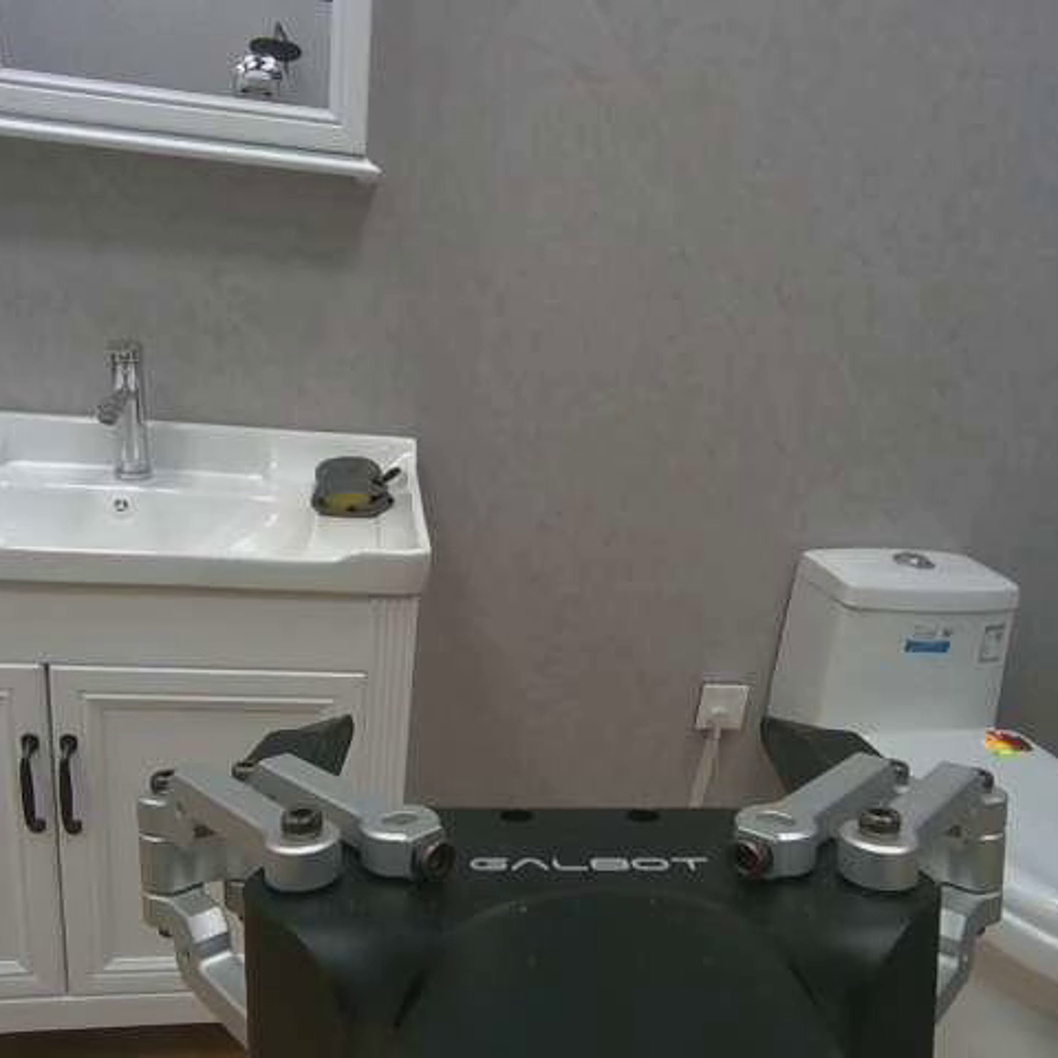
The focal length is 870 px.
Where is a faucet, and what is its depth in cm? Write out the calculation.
Pixel: (122, 408)
Endpoints: (117, 340), (125, 478)
Apparent size = sqrt((125 - 117)**2 + (478 - 340)**2) = 138 px
Physical size ~ 19.5 cm
Depth = focal length * physical size / apparent size = 870 * 19.5 / 138 = 122.9 cm
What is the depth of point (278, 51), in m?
1.092
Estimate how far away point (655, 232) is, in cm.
130.9
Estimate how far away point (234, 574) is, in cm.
87.9
